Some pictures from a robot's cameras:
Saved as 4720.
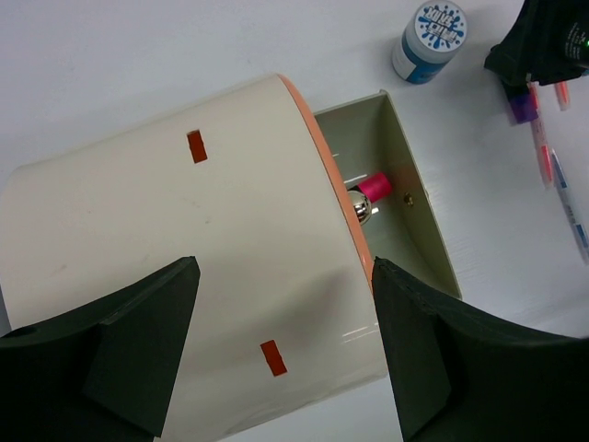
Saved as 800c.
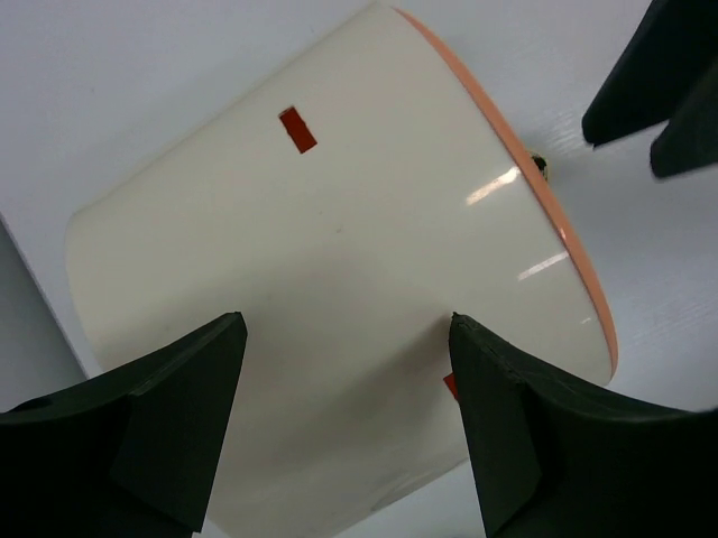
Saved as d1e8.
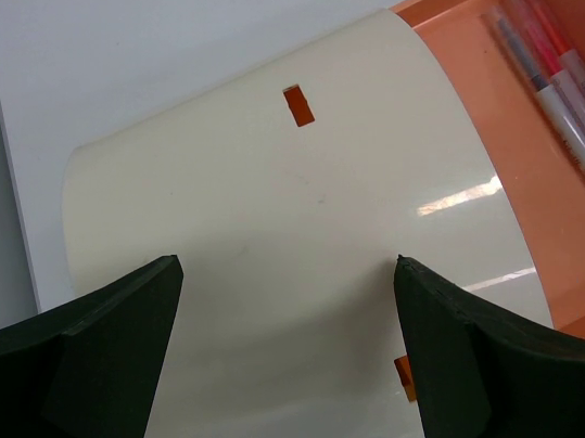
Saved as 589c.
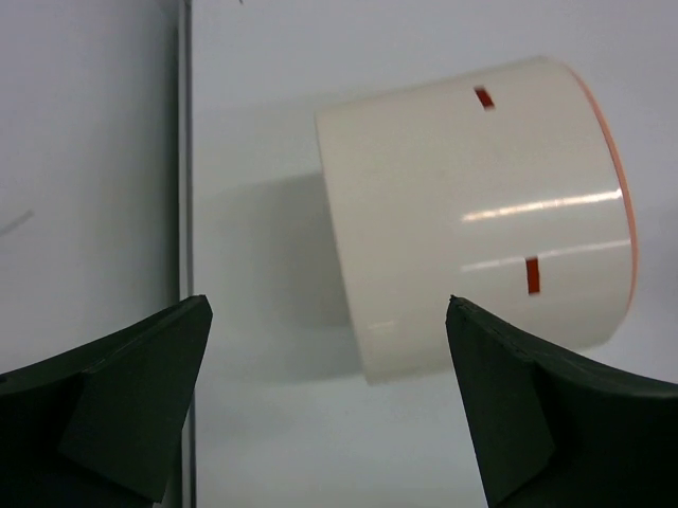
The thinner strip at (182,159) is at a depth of 21 inches.
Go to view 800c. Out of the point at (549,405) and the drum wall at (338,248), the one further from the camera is the drum wall at (338,248).
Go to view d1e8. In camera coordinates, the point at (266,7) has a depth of 17 inches.
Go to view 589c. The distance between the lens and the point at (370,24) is 22 inches.
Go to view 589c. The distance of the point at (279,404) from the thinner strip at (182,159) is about 13 inches.
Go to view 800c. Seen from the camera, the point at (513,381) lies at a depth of 4 inches.
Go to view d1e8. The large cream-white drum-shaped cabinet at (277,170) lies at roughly 6 inches from the camera.
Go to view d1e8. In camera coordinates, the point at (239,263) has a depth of 6 inches.
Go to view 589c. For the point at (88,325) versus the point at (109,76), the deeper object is the point at (109,76).
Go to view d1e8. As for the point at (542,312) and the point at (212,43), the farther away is the point at (212,43).
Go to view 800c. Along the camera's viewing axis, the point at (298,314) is 6 inches out.
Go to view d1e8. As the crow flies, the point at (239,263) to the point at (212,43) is 13 inches.
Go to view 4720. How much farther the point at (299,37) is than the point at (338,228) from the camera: 11 inches.
